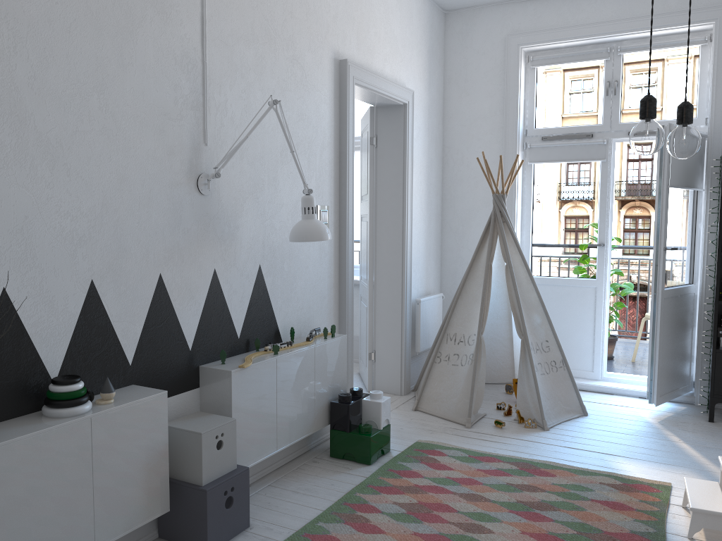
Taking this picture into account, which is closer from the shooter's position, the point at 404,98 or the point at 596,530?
the point at 596,530

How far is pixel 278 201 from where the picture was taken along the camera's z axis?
3.12 m

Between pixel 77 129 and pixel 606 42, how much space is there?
3853 millimetres

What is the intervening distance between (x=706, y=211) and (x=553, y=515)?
2.59m

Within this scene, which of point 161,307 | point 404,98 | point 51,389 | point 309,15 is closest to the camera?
point 51,389

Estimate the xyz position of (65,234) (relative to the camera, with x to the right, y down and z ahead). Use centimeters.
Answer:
(-98, -14, 208)

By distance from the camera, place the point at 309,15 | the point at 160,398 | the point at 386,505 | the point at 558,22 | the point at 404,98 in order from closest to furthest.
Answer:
the point at 160,398 < the point at 386,505 < the point at 309,15 < the point at 404,98 < the point at 558,22

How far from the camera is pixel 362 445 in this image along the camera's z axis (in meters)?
3.21

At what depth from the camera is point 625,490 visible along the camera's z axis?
2896mm

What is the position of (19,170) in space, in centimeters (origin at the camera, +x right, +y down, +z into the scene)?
(-105, -33, 193)

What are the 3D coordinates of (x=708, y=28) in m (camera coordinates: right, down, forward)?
(2.33, -1.66, 4.20)

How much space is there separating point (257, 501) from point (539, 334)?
7.14ft

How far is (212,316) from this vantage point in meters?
2.73

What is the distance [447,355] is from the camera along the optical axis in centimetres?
416

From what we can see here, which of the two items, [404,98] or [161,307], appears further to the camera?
[404,98]

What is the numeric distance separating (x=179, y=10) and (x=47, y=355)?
1418 mm

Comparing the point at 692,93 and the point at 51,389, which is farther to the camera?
the point at 692,93

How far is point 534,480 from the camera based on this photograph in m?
3.02

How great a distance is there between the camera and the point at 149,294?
2.41 meters

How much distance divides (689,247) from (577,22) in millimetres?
1790

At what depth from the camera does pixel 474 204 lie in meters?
4.97

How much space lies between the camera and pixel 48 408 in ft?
6.46

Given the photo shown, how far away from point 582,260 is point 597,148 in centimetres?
84
